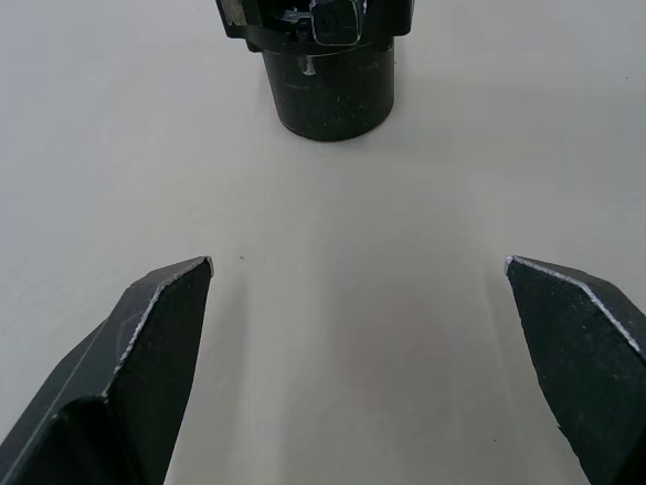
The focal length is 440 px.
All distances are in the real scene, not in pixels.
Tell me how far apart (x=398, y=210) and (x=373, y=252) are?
1.8cm

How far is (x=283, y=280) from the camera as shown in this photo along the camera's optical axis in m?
0.132

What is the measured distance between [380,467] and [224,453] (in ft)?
0.125

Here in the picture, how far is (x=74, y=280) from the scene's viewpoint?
142mm

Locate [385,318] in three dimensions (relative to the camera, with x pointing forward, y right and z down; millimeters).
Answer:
(119, 17, 21)

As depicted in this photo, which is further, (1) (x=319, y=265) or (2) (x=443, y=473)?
(1) (x=319, y=265)

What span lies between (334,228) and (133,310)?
80 mm

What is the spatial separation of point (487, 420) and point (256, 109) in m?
0.145

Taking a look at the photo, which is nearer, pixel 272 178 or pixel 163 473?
pixel 163 473

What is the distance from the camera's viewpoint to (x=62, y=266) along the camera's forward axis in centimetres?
14.6

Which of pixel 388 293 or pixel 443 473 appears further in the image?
pixel 388 293

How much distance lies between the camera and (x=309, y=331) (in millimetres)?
121

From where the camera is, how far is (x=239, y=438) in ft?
0.353

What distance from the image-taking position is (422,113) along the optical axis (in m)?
0.167

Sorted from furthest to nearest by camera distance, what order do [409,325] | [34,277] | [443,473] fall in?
[34,277] → [409,325] → [443,473]

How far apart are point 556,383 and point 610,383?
1.5 centimetres

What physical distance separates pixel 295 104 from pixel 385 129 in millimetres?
36

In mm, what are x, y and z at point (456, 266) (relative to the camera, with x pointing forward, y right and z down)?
(124, 38, 7)

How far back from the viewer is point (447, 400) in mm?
104

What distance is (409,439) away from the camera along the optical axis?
10.1 cm

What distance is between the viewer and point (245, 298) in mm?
130

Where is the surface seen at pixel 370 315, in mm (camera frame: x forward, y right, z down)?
(121, 13, 20)

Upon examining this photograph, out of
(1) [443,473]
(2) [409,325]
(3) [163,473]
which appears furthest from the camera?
(2) [409,325]
